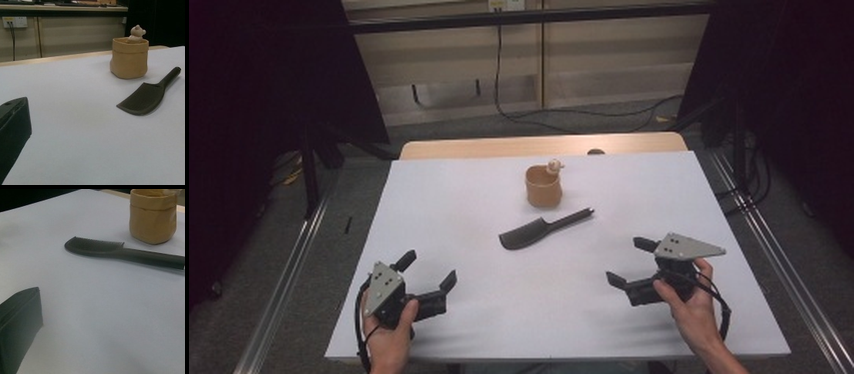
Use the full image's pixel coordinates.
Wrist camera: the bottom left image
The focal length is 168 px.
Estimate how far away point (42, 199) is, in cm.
60.7
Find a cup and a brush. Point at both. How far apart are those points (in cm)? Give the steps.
Cup: pixel (153, 214), depth ≈ 26.2 cm
Brush: pixel (124, 254), depth ≈ 26.0 cm
Gap in the image plane ≈ 7.8 cm
Depth gap = 26.2 − 26.0 = 0.2 cm
Distance = √(gap in the image plane² + depth gap²) = √(7.8² + 0.2²) = 7.8 cm
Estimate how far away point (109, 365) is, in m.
0.150
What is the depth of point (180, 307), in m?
0.192
